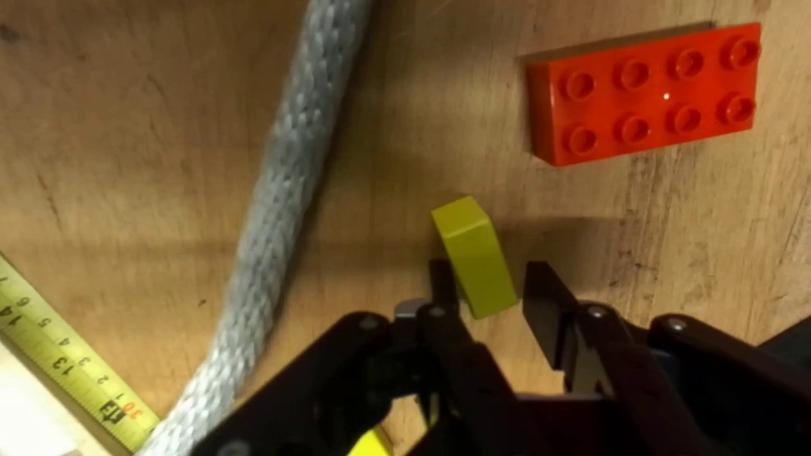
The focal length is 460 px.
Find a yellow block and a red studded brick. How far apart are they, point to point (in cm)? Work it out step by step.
Yellow block: pixel (482, 265), depth ~ 15.0 cm
Red studded brick: pixel (646, 94), depth ~ 13.9 cm
Difference across the image ~ 7.0 cm
Depth difference = 15.0 - 13.9 = 1.1 cm
Distance = sqrt(difference across the image**2 + depth difference**2) = sqrt(7.0**2 + 1.1**2) = 7.1 cm
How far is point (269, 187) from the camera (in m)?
0.145
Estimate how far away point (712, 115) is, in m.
0.143
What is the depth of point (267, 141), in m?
0.152
